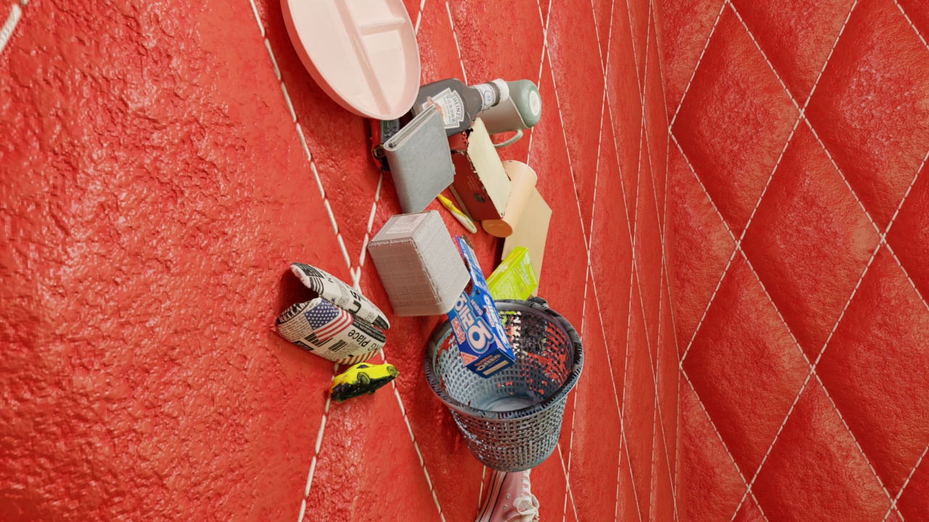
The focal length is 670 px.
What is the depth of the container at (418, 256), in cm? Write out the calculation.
Edges: (398, 214), (440, 314)
True size: about 14.4 cm
Size in pixels = sqrt((440 - 398)^2 + (314 - 214)^2) = 108 px
Distance from the camera = focal length * true size / size in pixels = 670 * 14.4 / 108 = 89.3 cm
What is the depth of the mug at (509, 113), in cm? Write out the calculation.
Edges: (487, 132), (537, 89)
True size: about 11.3 cm
Size in pixels = sqrt((537 - 487)^2 + (132 - 89)^2) = 66 px
Distance from the camera = focal length * true size / size in pixels = 670 * 11.3 / 66 = 114.7 cm
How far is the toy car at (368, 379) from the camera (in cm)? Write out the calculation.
Edges: (329, 389), (398, 371)
True size: about 8.6 cm
Size in pixels = sqrt((398 - 329)^2 + (389 - 371)^2) = 71 px
Distance from the camera = focal length * true size / size in pixels = 670 * 8.6 / 71 = 81.2 cm
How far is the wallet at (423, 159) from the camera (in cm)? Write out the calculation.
Edges: (433, 105), (404, 213)
True size: about 15.1 cm
Size in pixels = sqrt((433 - 404)^2 + (213 - 105)^2) = 112 px
Distance from the camera = focal length * true size / size in pixels = 670 * 15.1 / 112 = 90.3 cm
